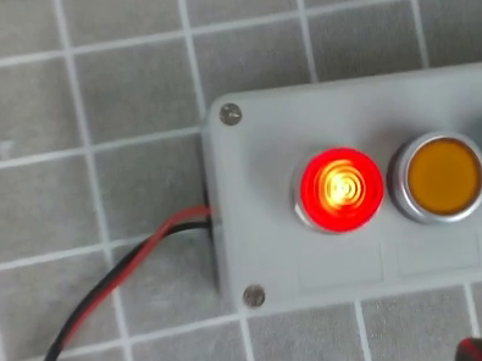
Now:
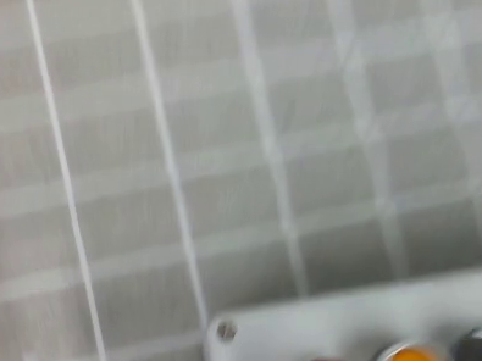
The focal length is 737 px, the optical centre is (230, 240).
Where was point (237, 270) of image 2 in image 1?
[242, 52]
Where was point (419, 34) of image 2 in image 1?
out of view
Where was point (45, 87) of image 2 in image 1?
out of view
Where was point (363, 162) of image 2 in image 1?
out of view
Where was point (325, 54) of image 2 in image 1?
out of view
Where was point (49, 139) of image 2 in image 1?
out of view
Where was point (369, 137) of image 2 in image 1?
out of view
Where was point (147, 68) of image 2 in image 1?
out of view
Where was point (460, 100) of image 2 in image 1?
out of view
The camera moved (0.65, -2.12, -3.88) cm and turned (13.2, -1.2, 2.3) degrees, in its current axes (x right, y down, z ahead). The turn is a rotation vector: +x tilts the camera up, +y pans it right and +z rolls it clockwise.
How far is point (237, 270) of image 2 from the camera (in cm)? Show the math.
Match in image 1: (242, 52)
Lens distortion: small
With the camera's turn undone = (242, 52) rotated by (-13.2, 1.2, -2.3) degrees = (253, 225)
Disparity in y = 225 - 270 = -45 px
Pixels from centre = 225 - 240 = -15 px
Depth = (focal length * move down - pixels from centre * move ahead) / disparity = (737 * (-2.12) - (-15) * (-3.88)) / (-45) = (-1562.44 - 58.2) / (-45) = -1620.64 / (-45) = 36.0 cm
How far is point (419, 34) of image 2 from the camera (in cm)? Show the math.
Match in image 1: out of view, so can't triangulate
Estimated depth ≈ 40.1 cm
